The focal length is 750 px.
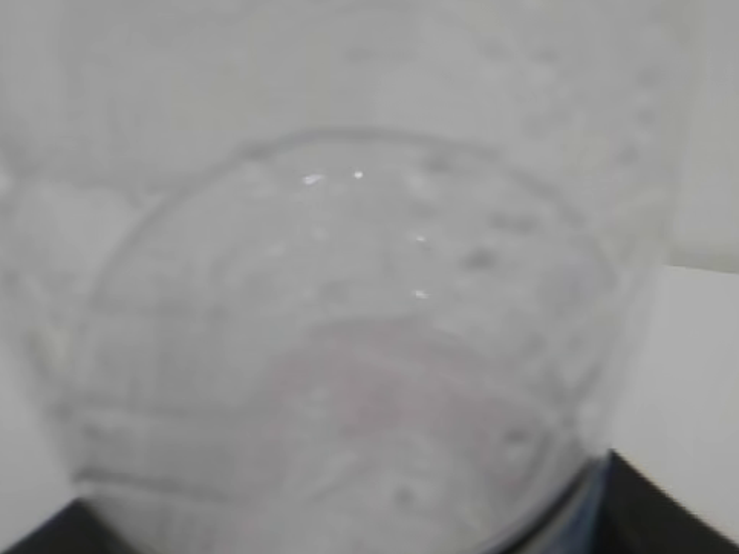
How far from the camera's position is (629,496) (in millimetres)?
89

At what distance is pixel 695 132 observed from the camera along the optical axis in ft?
1.195

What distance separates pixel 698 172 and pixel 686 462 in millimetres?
146

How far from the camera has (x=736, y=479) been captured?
12.24 inches

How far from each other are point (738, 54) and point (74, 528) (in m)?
0.342

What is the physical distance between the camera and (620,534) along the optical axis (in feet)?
0.263

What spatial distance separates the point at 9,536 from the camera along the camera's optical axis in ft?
1.051

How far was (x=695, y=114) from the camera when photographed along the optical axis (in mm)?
358

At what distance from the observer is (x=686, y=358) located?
364mm

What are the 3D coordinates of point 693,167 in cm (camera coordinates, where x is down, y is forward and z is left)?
(-5.5, 37.6, -16.2)

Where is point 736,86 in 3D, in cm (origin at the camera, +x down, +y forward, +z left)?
(-8.7, 34.4, -16.7)

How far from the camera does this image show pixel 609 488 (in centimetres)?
9.3

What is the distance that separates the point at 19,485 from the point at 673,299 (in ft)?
1.090

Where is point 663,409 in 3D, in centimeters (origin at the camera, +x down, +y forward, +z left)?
(6.0, 34.2, -13.3)

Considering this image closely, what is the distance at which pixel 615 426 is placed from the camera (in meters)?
0.336
